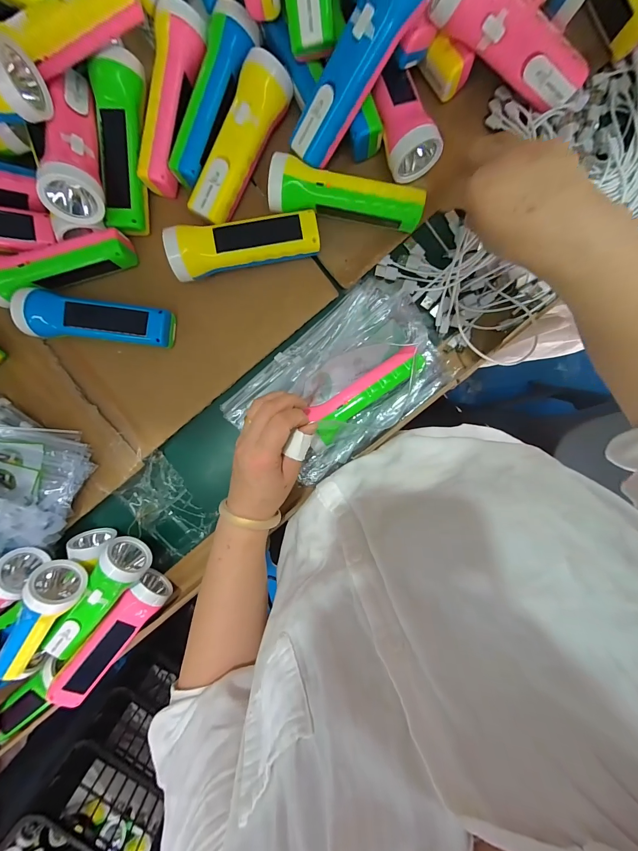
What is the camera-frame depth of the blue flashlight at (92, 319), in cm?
38.0
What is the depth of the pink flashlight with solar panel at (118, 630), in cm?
40.4
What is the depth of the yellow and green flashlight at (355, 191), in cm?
35.0
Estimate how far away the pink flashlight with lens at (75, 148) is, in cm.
32.9
